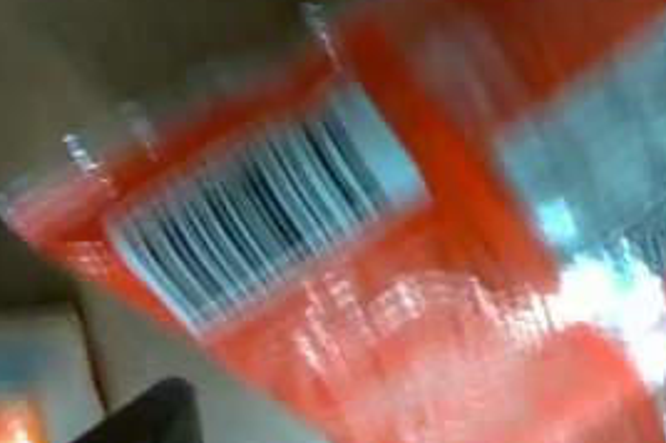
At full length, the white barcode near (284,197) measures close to 4.4 cm.
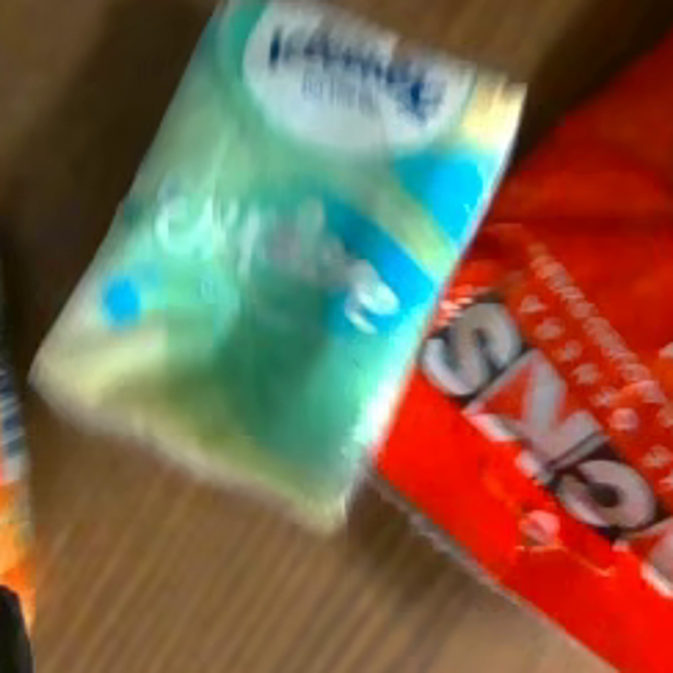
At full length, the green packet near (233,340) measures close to 7.5 cm.
